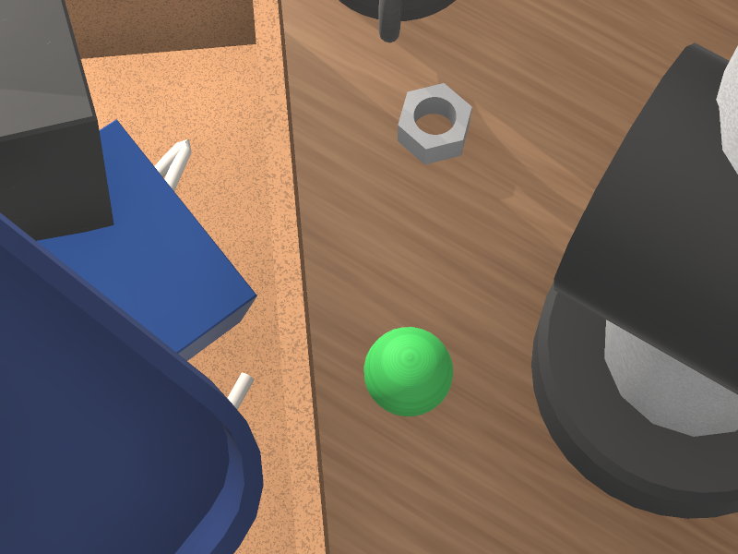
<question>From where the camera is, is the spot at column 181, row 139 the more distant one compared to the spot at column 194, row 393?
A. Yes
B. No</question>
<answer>A. Yes</answer>
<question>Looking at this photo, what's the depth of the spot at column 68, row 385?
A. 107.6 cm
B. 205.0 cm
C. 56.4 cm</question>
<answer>C. 56.4 cm</answer>
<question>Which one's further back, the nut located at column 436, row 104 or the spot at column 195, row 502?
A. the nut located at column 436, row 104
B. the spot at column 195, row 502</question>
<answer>A. the nut located at column 436, row 104</answer>
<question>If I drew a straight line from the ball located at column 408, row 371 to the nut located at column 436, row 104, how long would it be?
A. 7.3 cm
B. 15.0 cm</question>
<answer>B. 15.0 cm</answer>
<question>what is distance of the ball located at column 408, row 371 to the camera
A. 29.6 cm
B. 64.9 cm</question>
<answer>B. 64.9 cm</answer>
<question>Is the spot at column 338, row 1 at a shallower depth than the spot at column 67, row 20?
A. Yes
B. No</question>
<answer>B. No</answer>
